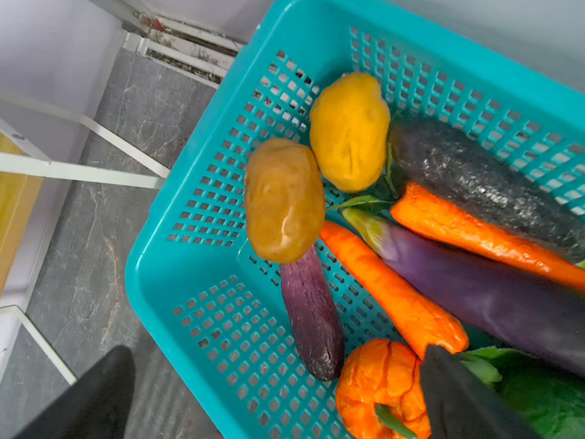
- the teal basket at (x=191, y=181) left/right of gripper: left
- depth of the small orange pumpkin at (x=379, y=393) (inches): 8.5
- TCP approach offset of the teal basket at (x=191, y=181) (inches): 6.2
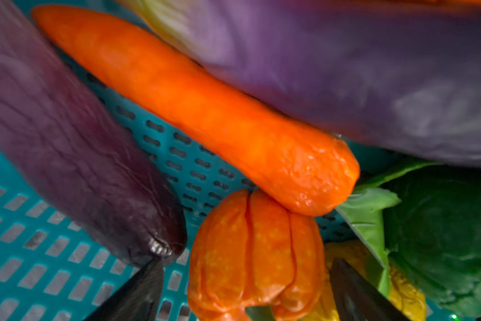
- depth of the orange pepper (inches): 2.9
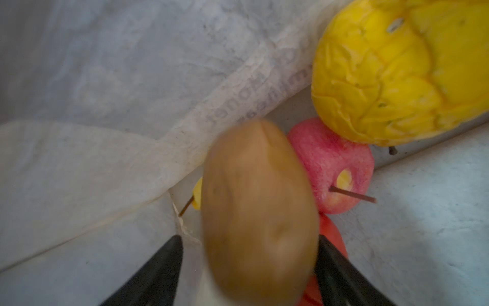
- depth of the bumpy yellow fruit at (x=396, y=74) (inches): 2.2
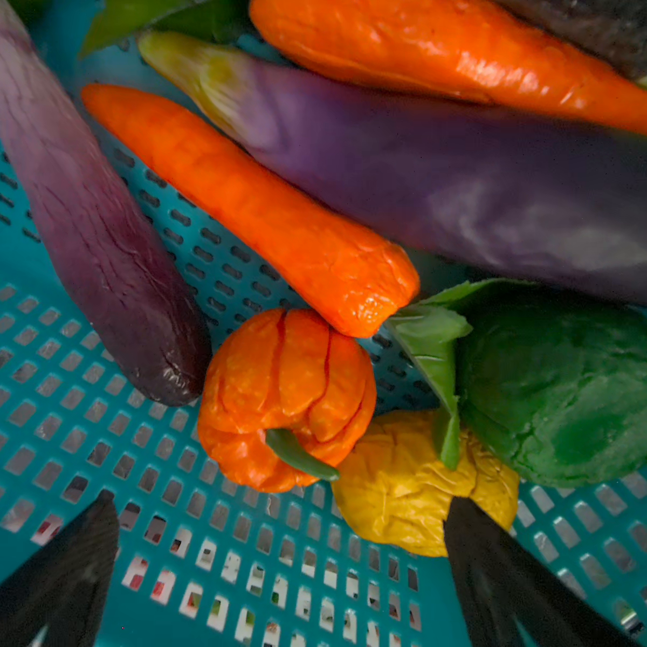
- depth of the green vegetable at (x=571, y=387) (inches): 4.3
